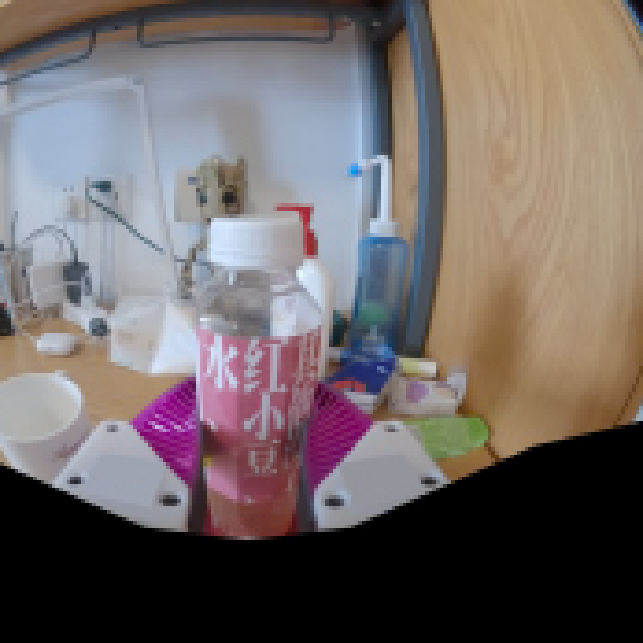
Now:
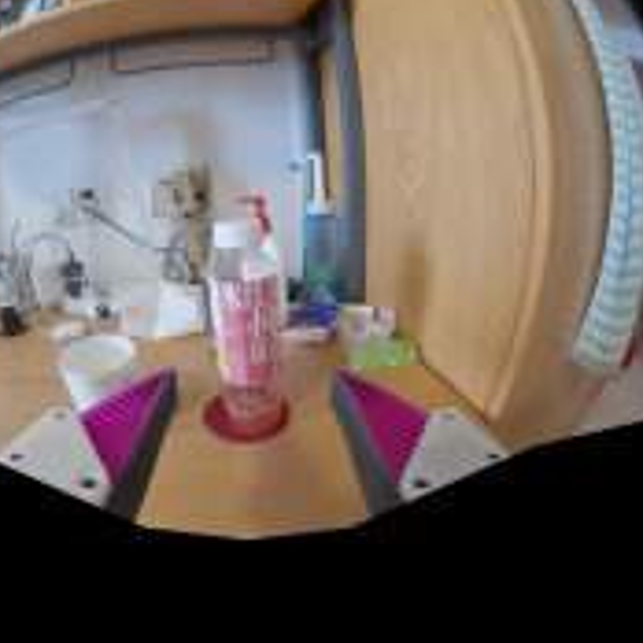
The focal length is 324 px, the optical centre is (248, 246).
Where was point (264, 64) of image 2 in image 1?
[321, 45]
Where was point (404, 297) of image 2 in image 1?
[483, 360]
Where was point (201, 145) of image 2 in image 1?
[242, 139]
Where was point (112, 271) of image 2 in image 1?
[125, 278]
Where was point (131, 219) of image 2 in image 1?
[148, 221]
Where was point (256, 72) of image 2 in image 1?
[313, 58]
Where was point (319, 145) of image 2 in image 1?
[387, 149]
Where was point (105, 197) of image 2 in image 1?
[124, 192]
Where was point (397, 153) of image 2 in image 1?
[494, 160]
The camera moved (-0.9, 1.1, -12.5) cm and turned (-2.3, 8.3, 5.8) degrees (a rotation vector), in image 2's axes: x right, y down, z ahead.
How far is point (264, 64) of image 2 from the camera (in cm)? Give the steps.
Same point in image 1: (321, 45)
Lens distortion: too large to triangulate
Depth by eye ≈ 61.0 cm
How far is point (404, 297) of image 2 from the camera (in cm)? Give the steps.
Same point in image 1: (483, 360)
Lens distortion: too large to triangulate
Depth by eye ≈ 39.6 cm
